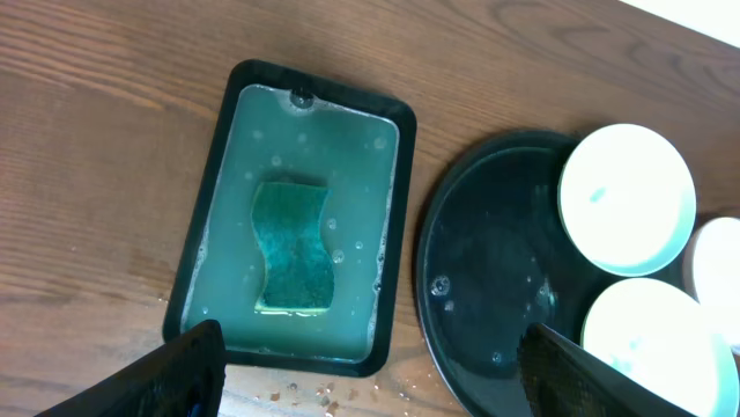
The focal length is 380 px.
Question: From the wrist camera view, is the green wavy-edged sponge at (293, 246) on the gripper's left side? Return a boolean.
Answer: True

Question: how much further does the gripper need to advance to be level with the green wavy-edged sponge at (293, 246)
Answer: The remaining forward travel before the fingers are even with the green wavy-edged sponge at (293, 246) is 22.4 cm.

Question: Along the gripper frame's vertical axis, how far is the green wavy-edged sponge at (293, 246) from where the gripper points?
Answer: The TCP, moving up or down in the tool frame to center on the green wavy-edged sponge at (293, 246), needs to go 11.0 cm down.

